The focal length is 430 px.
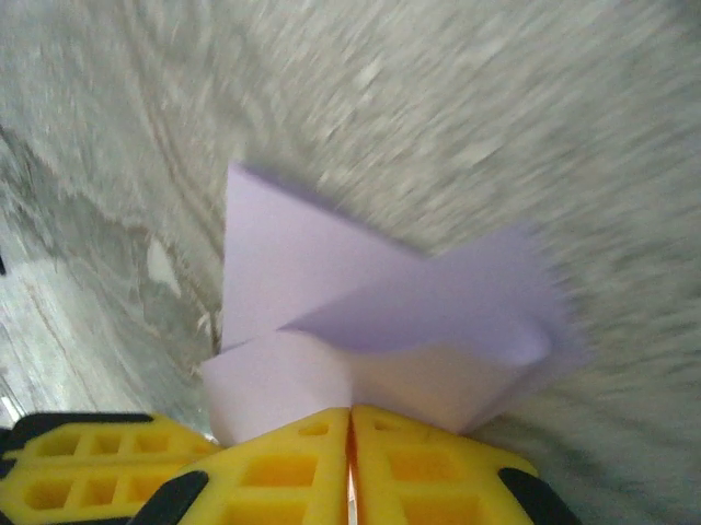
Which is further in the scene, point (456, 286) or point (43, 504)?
point (43, 504)

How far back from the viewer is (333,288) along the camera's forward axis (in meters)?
0.087

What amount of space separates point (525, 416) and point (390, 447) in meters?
0.022

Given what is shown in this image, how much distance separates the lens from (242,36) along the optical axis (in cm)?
8.6

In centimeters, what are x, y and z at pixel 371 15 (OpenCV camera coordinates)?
(0.3, -3.8, 6.6)

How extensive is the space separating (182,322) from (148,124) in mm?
63

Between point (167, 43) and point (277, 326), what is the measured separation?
75 millimetres

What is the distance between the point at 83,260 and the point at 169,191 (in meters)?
0.103

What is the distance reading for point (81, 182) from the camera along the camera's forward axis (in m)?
0.170

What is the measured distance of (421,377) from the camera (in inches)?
3.05

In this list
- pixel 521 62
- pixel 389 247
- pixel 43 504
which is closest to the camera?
pixel 521 62

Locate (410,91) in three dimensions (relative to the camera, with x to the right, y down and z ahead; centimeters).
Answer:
(0.9, -2.6, 6.5)

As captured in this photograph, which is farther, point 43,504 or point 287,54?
point 43,504

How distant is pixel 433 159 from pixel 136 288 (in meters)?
0.136

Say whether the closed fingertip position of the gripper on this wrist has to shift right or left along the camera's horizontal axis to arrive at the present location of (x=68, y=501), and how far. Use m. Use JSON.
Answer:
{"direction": "left", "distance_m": 0.073}

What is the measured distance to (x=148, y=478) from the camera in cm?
12.2

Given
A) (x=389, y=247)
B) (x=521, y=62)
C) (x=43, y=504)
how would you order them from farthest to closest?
(x=43, y=504) → (x=389, y=247) → (x=521, y=62)

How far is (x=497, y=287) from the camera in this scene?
63 millimetres

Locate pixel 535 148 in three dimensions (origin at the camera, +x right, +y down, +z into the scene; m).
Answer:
(0.024, -0.015, 0.055)

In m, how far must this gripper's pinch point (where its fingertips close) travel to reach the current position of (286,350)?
0.024

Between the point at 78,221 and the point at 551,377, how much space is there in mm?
196

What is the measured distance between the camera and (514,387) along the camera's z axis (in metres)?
0.066

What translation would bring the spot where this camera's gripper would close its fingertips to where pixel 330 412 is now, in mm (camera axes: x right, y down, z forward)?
(-5, -6, -8)

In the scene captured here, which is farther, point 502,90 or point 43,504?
point 43,504

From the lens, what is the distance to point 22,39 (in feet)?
0.561

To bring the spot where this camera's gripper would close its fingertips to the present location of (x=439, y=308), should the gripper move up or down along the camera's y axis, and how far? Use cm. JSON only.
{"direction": "up", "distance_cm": 2.8}

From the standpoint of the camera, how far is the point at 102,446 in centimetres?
13.3
